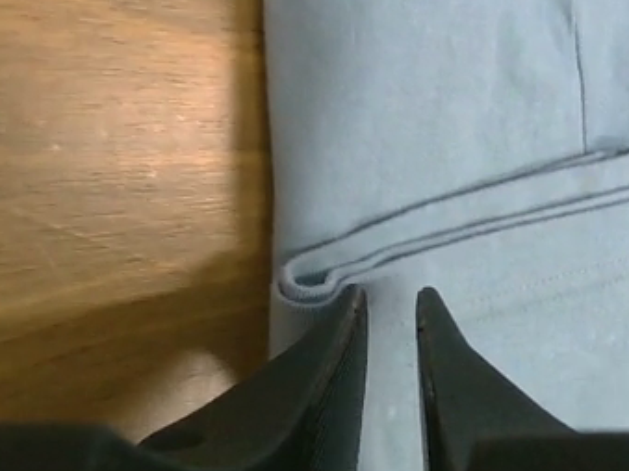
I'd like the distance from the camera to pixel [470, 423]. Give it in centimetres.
about 8 centimetres

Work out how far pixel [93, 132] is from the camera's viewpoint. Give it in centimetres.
about 14 centimetres

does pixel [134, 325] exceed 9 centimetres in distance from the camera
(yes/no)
yes

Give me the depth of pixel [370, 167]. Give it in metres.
about 0.16 metres

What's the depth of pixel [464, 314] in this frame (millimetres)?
about 185 millimetres

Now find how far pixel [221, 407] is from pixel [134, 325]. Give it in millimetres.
about 62 millimetres

